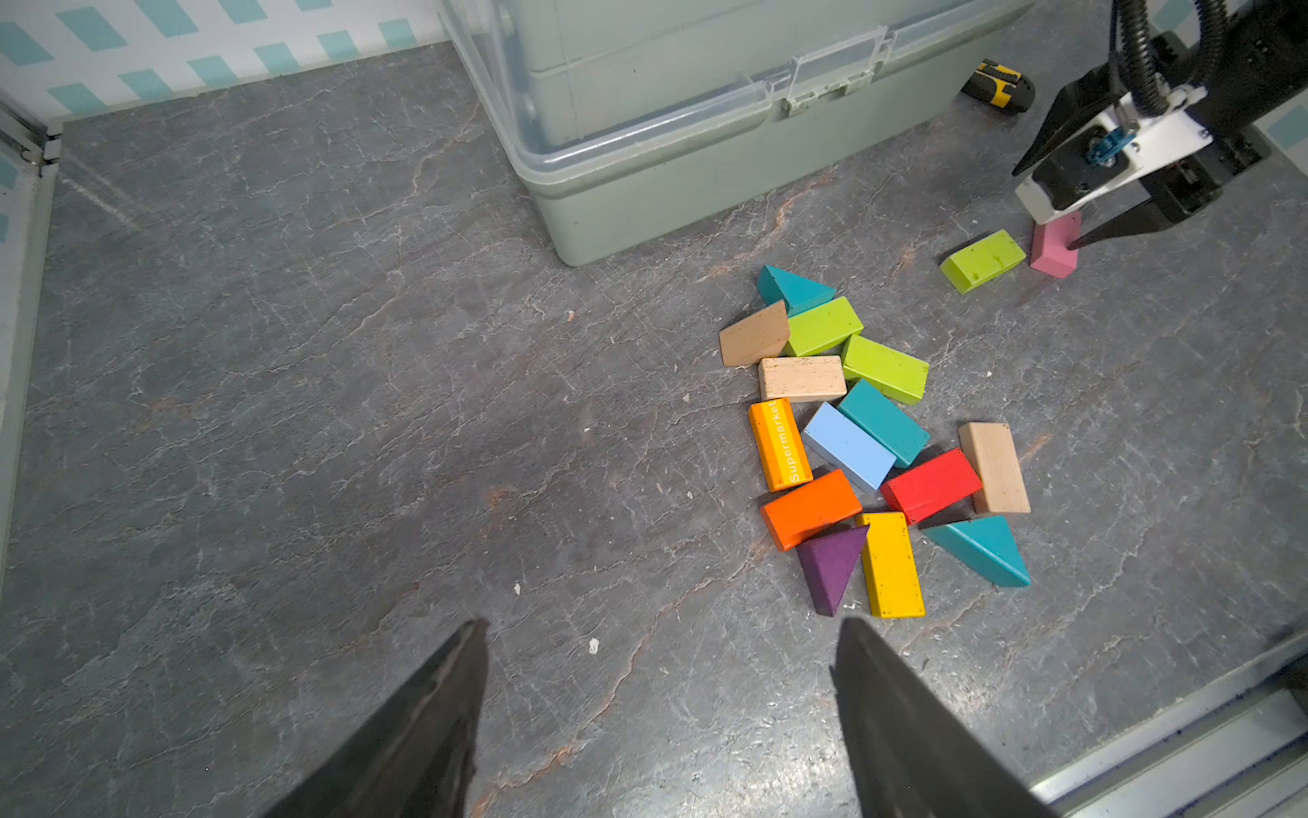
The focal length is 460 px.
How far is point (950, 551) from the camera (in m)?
0.307
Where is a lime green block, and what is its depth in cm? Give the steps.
Pixel: (992, 257)
Endpoints: (949, 279), (1017, 243)
Size in the image = sqrt((1017 - 949)^2 + (279 - 243)^2) = 77 px
Physical size ≈ 6.4 cm
Distance = focal length * physical size / size in the image = 460 * 6.4 / 77 = 38.2 cm
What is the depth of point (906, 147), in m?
0.438
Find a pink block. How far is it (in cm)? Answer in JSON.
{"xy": [1051, 257], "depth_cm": 37.9}
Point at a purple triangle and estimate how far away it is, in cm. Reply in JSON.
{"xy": [828, 555], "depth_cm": 27.9}
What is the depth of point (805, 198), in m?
0.414
